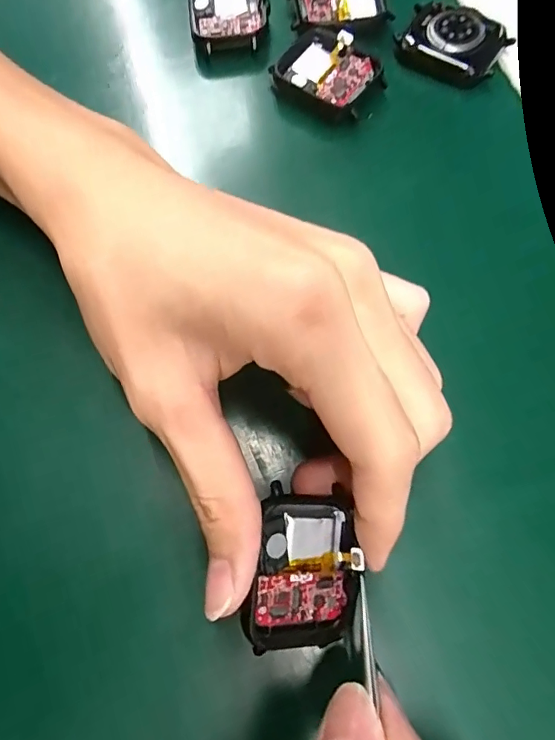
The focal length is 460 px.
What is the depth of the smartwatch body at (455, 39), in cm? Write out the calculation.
Edge pixels: (410, 20), (494, 68)
Actual span ≈ 4.5 cm
Apparent span = sqrt((494 - 410)^2 + (68 - 20)^2) = 97 px
Distance = focal length * actual span / apparent span = 460 * 4.5 / 97 = 21.3 cm
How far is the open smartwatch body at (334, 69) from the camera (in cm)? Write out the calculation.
Edge pixels: (285, 51), (357, 118)
Actual span ≈ 4.5 cm
Apparent span = sqrt((357 - 285)^2 + (118 - 51)^2) = 98 px
Distance = focal length * actual span / apparent span = 460 * 4.5 / 98 = 21.1 cm
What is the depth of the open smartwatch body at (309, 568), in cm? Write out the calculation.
Edge pixels: (321, 496), (291, 649)
Actual span ≈ 4.8 cm
Apparent span = sqrt((321 - 291)^2 + (649 - 496)^2) = 156 px
Distance = focal length * actual span / apparent span = 460 * 4.8 / 156 = 14.2 cm
